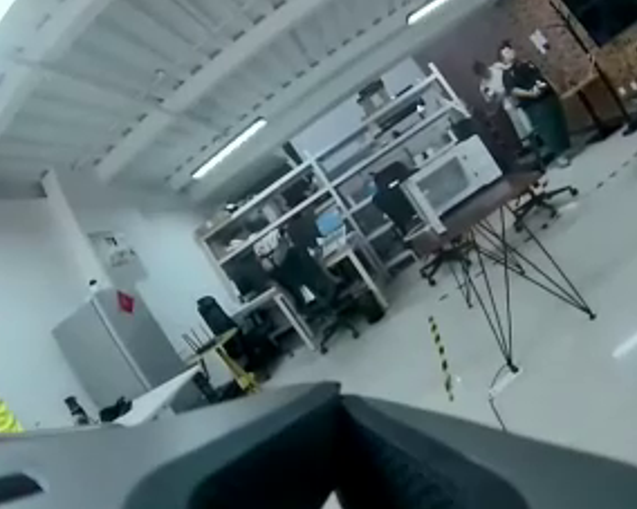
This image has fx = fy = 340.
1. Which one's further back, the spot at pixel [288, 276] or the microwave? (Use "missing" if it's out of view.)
spot at pixel [288, 276]
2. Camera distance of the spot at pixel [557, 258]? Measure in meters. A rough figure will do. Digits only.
1.9
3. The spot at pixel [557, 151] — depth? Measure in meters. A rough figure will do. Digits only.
3.4
